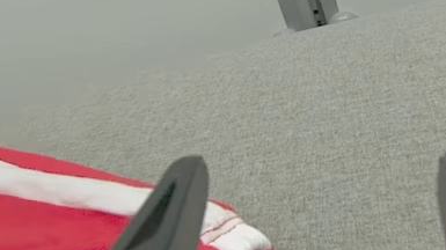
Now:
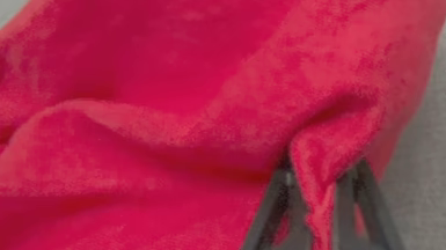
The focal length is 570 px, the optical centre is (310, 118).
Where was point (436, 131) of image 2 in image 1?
out of view
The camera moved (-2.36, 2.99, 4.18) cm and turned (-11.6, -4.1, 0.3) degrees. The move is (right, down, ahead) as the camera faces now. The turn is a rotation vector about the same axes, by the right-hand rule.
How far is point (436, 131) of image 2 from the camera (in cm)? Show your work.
In image 1: out of view, so can't triangulate
Depth by eye: about 14.7 cm
